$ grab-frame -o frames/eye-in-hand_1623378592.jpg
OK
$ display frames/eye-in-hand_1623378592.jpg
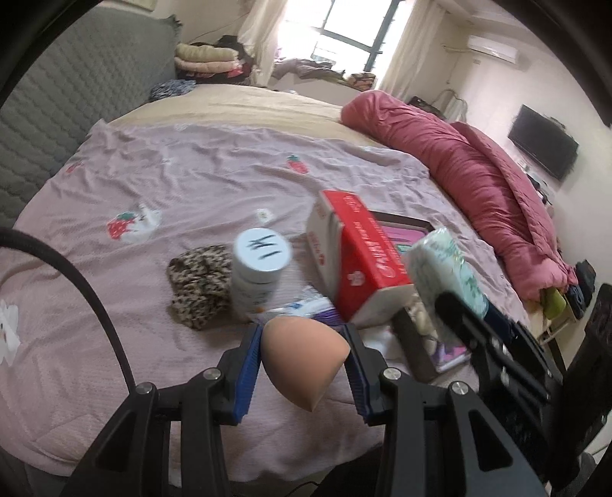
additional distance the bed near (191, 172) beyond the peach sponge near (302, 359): 323 millimetres
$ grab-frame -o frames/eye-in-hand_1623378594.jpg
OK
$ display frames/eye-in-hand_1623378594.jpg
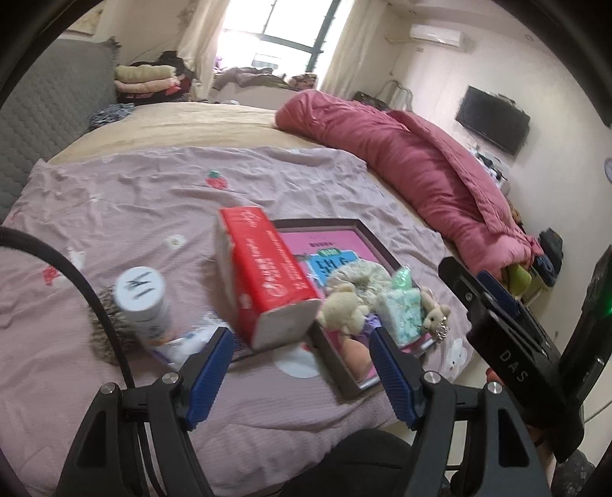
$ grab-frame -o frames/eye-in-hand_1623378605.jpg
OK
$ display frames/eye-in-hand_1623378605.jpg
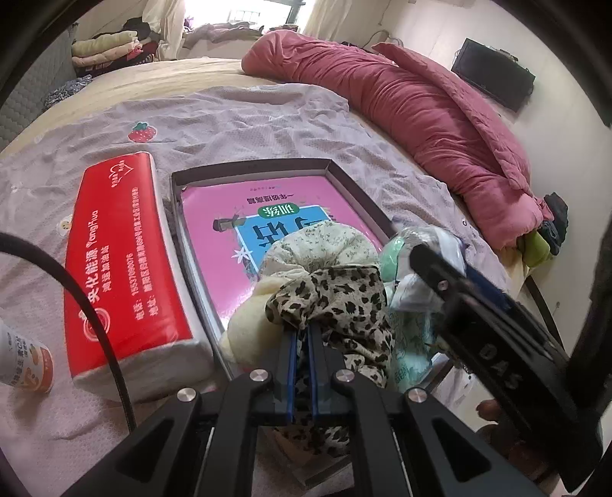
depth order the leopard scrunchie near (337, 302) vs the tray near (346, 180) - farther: The tray
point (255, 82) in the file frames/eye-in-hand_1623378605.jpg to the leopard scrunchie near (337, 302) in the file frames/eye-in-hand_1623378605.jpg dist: 940 millimetres
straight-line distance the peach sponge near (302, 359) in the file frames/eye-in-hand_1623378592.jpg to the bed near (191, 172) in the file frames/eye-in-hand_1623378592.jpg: 458 millimetres
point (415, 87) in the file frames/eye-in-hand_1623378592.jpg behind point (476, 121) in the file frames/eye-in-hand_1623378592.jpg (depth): 416 millimetres
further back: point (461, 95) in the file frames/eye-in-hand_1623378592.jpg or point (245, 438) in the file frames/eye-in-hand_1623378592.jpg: Point (461, 95) in the file frames/eye-in-hand_1623378592.jpg
